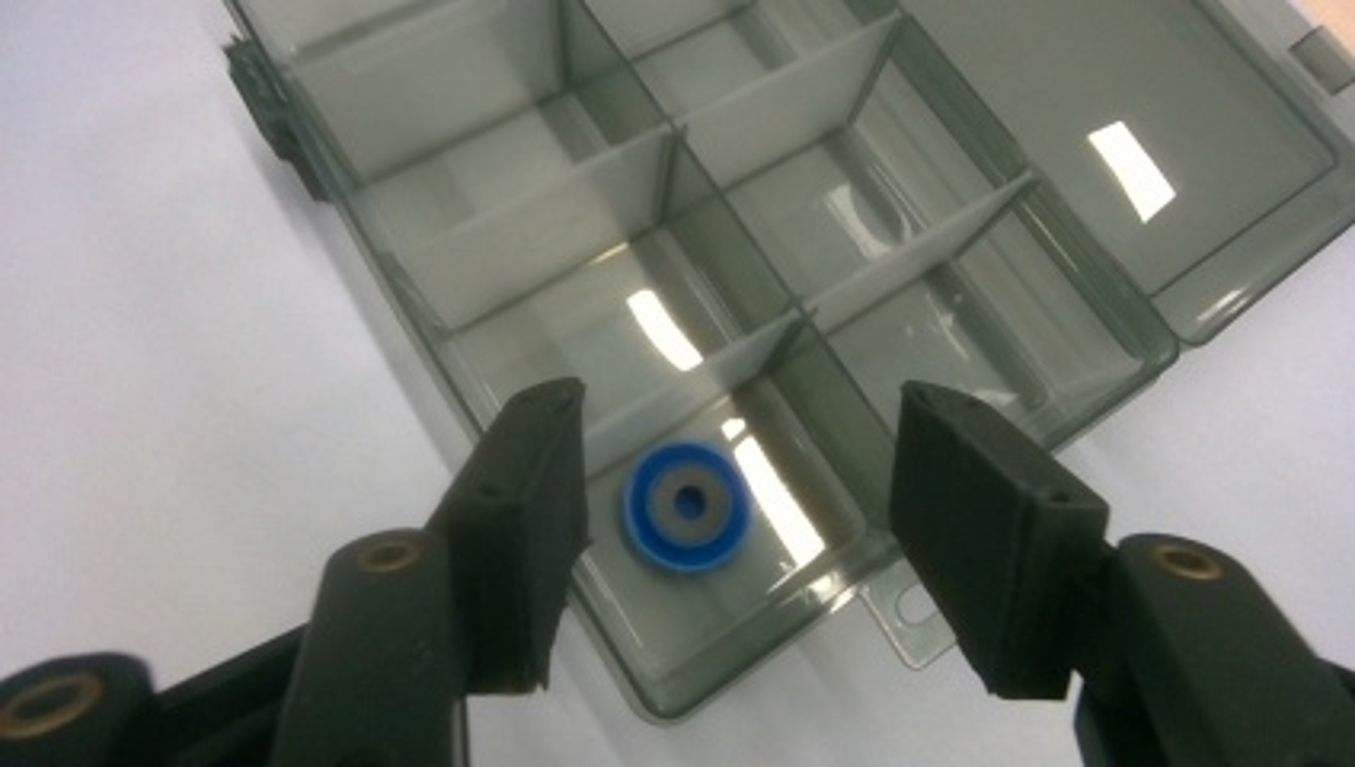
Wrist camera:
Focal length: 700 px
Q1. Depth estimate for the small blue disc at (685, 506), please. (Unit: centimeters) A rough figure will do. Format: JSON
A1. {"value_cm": 16}

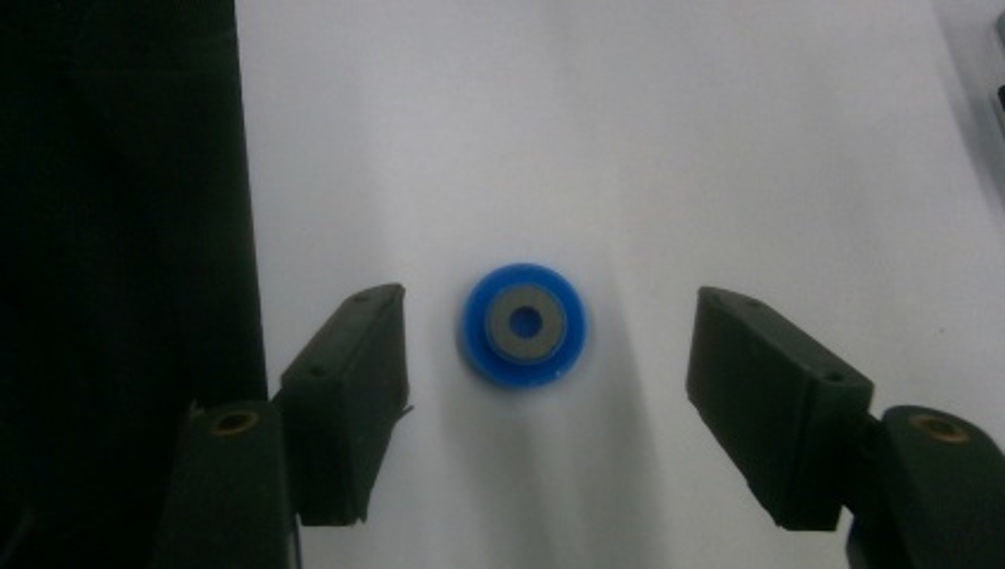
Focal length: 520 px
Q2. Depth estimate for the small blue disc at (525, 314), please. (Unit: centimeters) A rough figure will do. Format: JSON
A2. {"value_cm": 12}

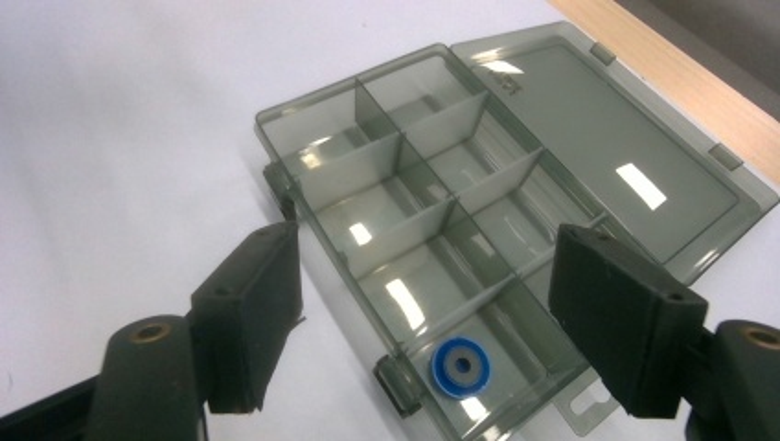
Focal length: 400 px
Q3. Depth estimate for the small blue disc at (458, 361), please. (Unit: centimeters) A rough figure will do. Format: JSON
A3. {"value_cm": 20}

